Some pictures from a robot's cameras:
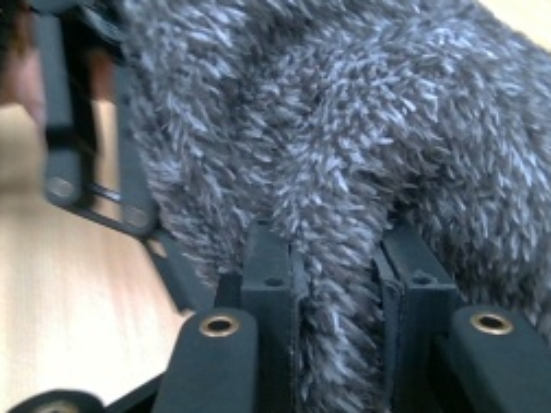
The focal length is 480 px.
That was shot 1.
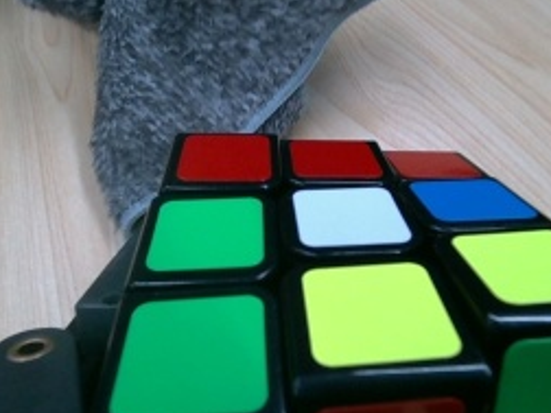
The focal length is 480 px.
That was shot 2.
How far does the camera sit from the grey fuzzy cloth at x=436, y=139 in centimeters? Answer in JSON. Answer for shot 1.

{"answer_cm": 9.4}

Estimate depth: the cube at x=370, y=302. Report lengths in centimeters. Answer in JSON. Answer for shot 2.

{"answer_cm": 6.4}

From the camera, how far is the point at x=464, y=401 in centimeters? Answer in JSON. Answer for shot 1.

{"answer_cm": 6.4}

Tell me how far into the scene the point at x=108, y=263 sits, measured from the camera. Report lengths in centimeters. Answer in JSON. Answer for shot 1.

{"answer_cm": 26.8}

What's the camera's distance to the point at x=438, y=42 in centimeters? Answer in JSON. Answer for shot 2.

{"answer_cm": 25.8}

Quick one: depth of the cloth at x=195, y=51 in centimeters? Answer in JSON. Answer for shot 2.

{"answer_cm": 19.6}

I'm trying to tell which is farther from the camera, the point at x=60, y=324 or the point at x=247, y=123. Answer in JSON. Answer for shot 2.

{"answer": "point at x=247, y=123"}

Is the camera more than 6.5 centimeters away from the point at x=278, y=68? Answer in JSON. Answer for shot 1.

{"answer": true}

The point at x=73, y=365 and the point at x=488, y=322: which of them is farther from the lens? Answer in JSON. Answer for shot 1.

{"answer": "point at x=73, y=365"}

